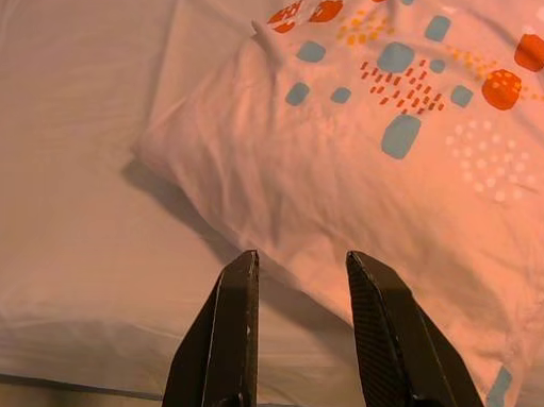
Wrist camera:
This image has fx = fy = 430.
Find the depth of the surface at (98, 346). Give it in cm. 43.1 cm, roughly.
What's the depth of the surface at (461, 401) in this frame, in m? Estimated at 0.069 m.
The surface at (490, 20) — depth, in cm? The surface at (490, 20) sits about 35.9 cm away.
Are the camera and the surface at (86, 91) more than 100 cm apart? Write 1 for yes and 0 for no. 0
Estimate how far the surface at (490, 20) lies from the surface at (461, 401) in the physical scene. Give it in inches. It's about 14.7 in.
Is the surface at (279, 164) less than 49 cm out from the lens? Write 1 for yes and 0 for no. 1
